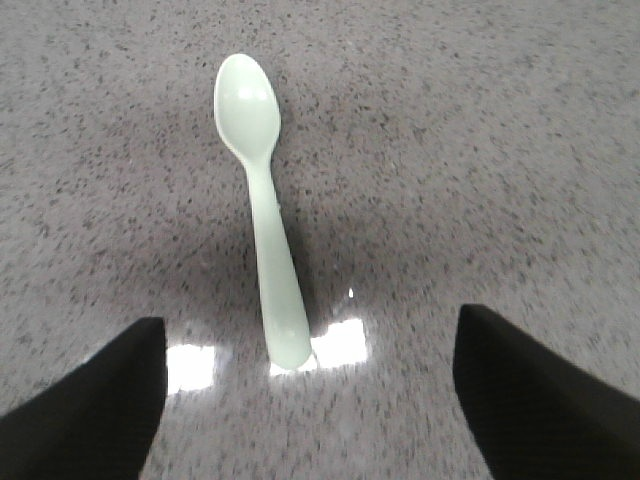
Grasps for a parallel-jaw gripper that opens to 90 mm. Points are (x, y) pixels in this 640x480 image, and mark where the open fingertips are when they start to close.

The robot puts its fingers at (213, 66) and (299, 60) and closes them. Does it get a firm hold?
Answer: No

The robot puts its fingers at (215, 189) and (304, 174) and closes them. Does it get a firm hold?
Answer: Yes

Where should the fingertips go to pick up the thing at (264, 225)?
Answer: [[229, 216], [300, 206]]

